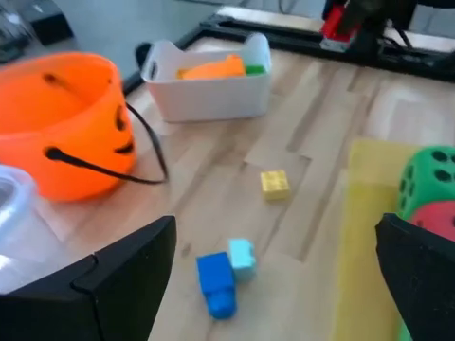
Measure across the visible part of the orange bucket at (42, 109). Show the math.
Actual size ≈ 19.4 cm
Edge pixels: (26, 60), (58, 200)
Size in pixels = sqrt((58 - 26)^2 + (200 - 60)^2) = 144 px
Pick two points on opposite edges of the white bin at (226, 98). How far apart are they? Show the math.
Actual size ≈ 18.3 cm
Edge pixels: (147, 83), (269, 74)
Size in pixels = sqrt((269 - 147)^2 + (83 - 74)^2) = 122 px
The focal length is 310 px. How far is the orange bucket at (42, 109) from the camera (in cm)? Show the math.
Depth = focal length * actual size / size in pixels = 310 * 19.4 / 144 = 41.8 cm
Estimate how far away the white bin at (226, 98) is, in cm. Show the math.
Depth = focal length * actual size / size in pixels = 310 * 18.3 / 122 = 46.5 cm
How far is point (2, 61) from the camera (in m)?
2.674
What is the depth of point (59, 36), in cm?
288.5
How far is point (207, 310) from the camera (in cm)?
31.0
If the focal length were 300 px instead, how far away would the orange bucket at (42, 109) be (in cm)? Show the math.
Depth = focal length * actual size / size in pixels = 300 * 19.4 / 144 = 40.4 cm
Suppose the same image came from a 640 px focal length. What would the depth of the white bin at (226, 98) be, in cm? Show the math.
Depth = focal length * actual size / size in pixels = 640 * 18.3 / 122 = 96.0 cm
